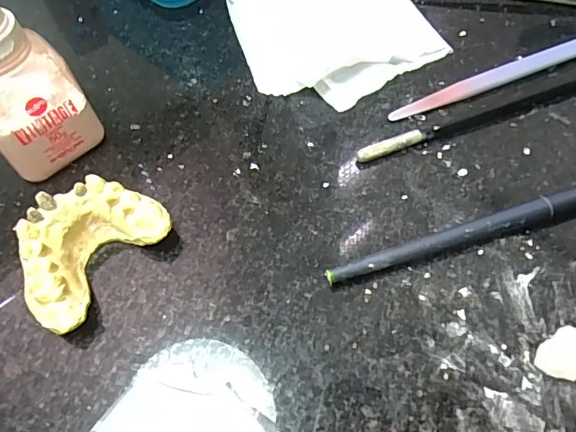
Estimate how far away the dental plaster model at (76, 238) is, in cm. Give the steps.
Edges: (153, 198), (35, 320)
Real size ≈ 6.3 cm
Size in the image = √((153 - 35)² + (320 - 198)²) = 170 px
Focal length ≈ 480 px
Distance = focal length · real size / size in the image = 480 · 6.3 / 170 = 17.8 cm
